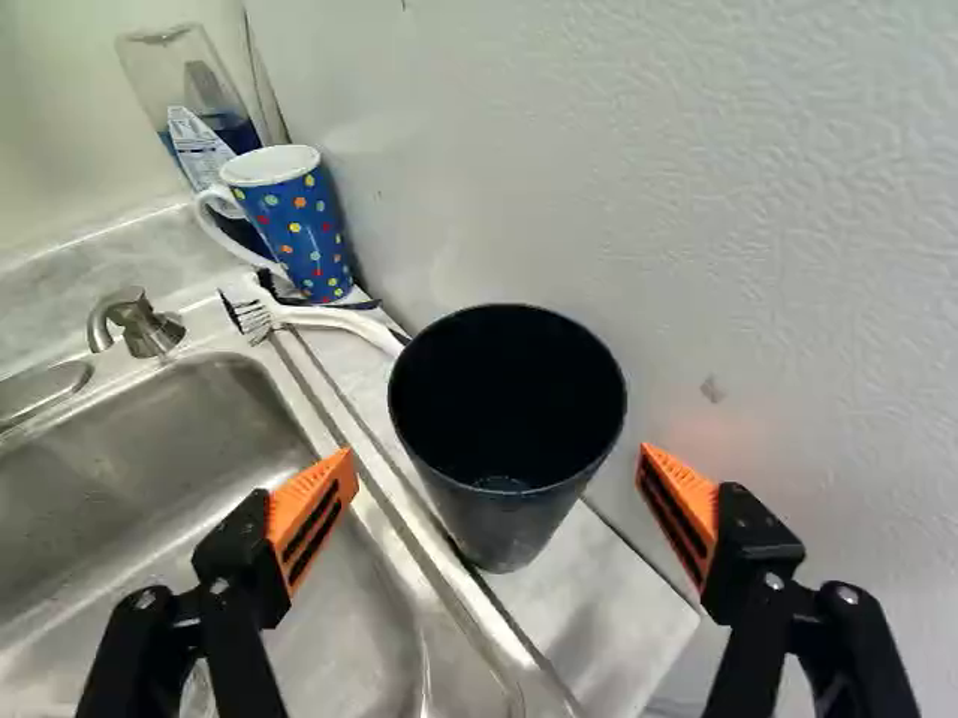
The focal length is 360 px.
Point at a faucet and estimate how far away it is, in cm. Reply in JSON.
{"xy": [151, 332], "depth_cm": 36.1}
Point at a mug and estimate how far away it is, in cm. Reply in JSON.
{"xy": [274, 186], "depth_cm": 30.7}
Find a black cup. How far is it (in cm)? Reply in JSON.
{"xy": [506, 395], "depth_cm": 19.5}
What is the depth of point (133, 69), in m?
0.294
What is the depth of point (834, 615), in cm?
9.4
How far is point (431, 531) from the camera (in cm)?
25.7
